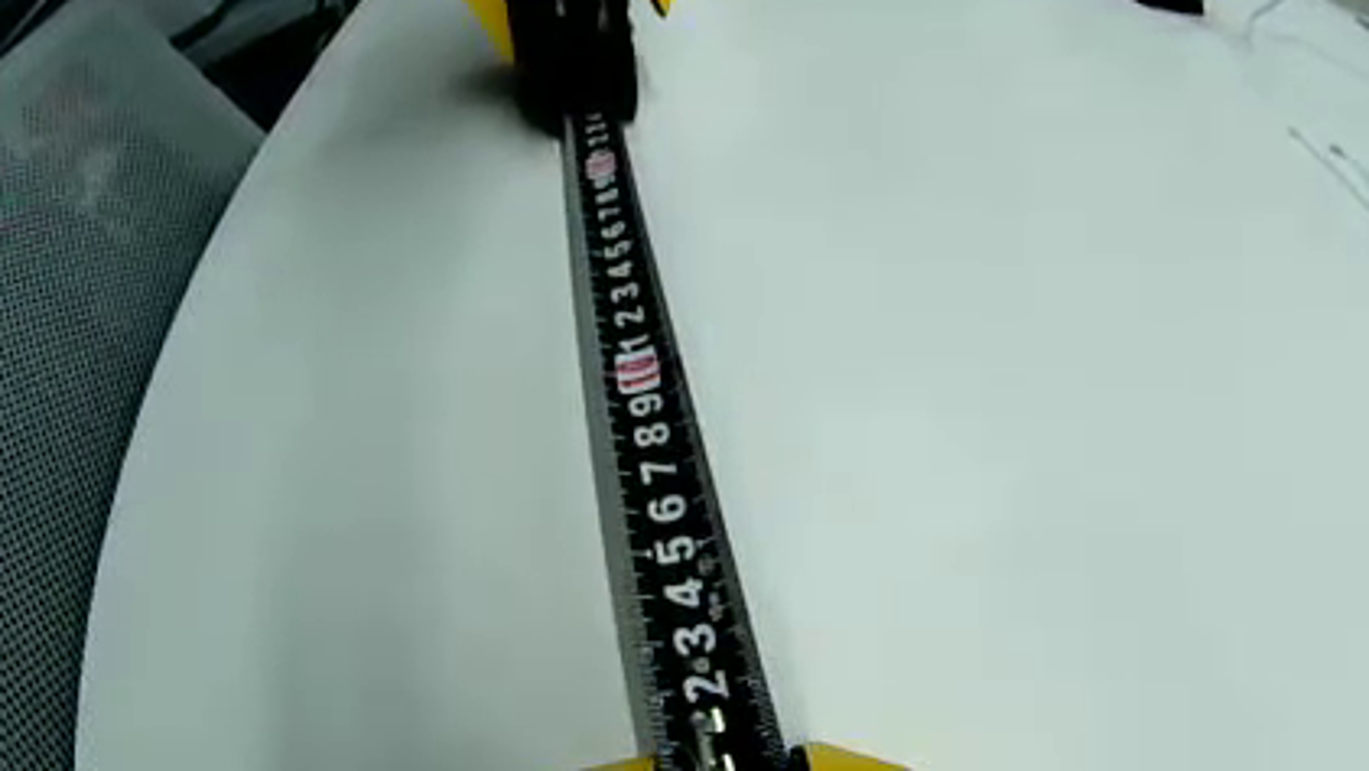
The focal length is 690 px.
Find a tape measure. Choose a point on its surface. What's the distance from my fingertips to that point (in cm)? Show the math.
Where the fingertips would meet: pixel (750, 731), depth ~ 12.5 cm
Tape measure: pixel (697, 678), depth ~ 12.6 cm
Forward = object depth - fingertip depth = 12.6 - 12.5 = 0.1 cm
Right of the fingertips ~ -1.0 cm
Down from the fingertips ~ -1.1 cm
Distance = sqrt(forward**2 + right**2 + down**2) = sqrt(0.1**2 + (-1.0)**2 + (-1.1)**2) = 1.5 cm
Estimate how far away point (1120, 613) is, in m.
0.140
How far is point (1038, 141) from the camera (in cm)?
25.0
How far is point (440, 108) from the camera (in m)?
0.294
